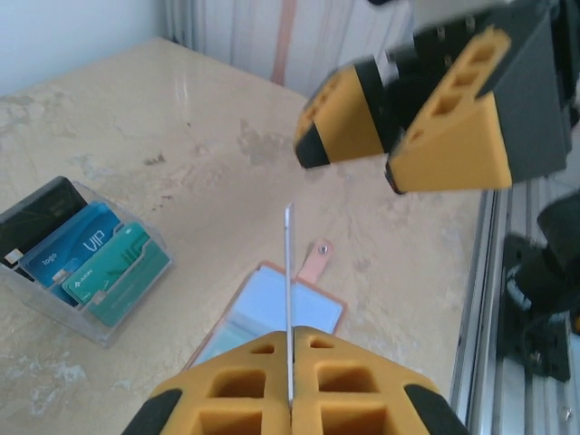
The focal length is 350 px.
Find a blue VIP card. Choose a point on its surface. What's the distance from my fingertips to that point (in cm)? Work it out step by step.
Where the fingertips would meet: pixel (289, 344), depth ≈ 9.4 cm
Blue VIP card: pixel (83, 235), depth ≈ 32.4 cm
Forward = object depth − fingertip depth = 32.4 − 9.4 = 23.0 cm
Right of the fingertips ≈ -18.8 cm
Down from the fingertips ≈ -1.6 cm
Total distance = √(forward² + right² + down²) = √(23.0² + (-18.8)² + (-1.6)²) = 29.7 cm
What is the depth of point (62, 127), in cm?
50.1
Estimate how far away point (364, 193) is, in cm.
51.3
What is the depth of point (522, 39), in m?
0.118
